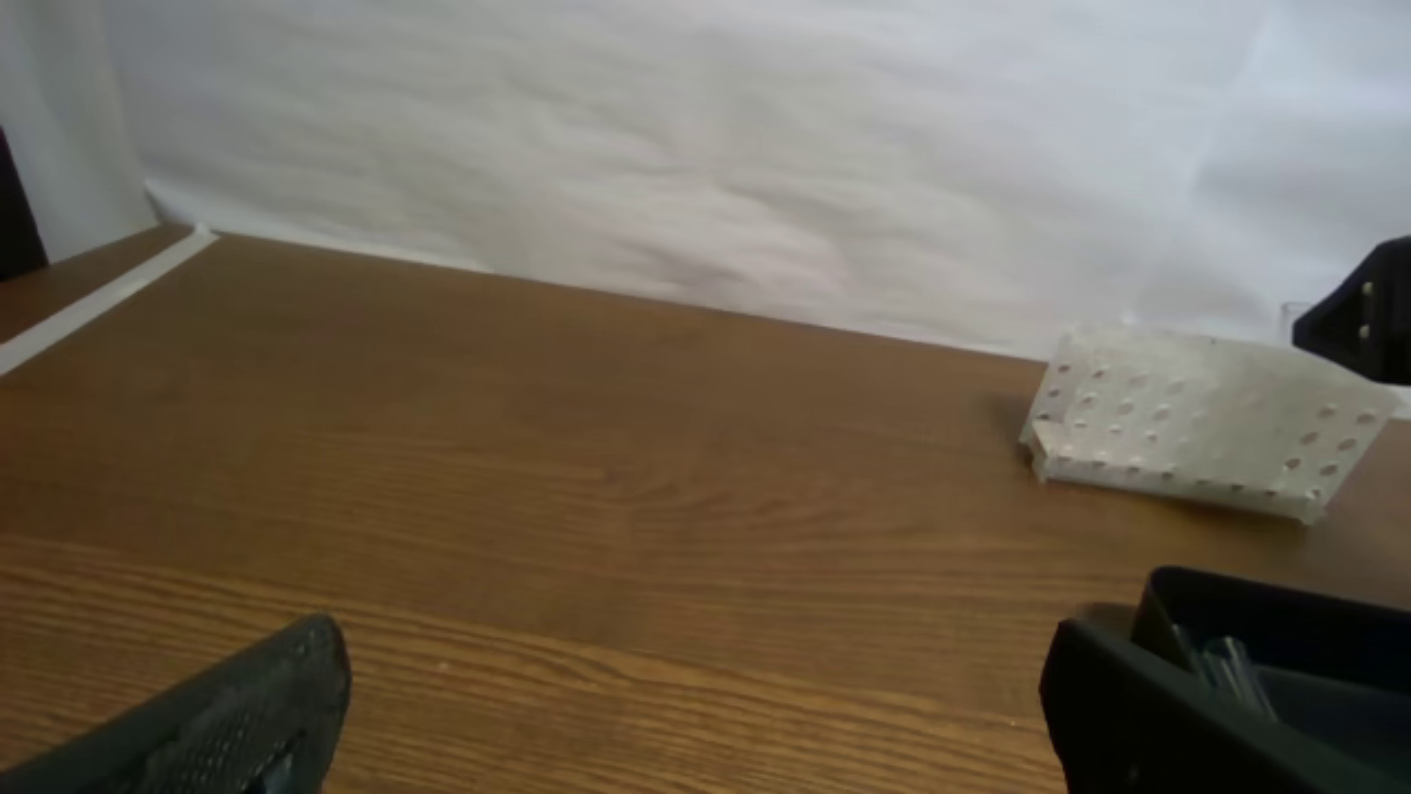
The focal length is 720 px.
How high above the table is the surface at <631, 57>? 7.6 in.
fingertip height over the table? 6.8 in.
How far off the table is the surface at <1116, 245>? 4.2 in.
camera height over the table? 9.9 in.
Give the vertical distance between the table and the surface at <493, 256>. 0.7 in.
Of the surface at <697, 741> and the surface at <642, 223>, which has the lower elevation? The surface at <697, 741>.
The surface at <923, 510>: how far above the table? 0.0 in.
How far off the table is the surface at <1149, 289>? 3.0 in.
